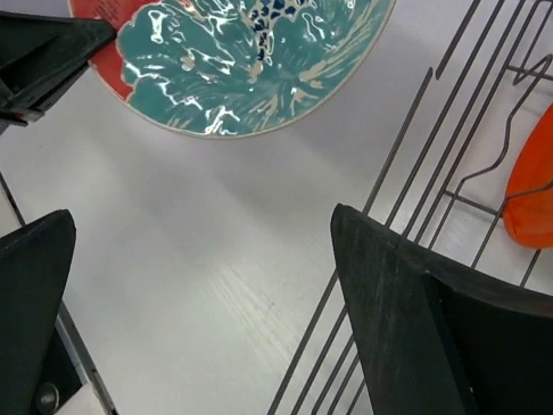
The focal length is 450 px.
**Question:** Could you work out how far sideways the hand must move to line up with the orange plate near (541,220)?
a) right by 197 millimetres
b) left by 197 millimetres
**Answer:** a)

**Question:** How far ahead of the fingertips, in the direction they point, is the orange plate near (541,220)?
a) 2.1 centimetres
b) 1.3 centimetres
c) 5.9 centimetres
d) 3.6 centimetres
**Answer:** c)

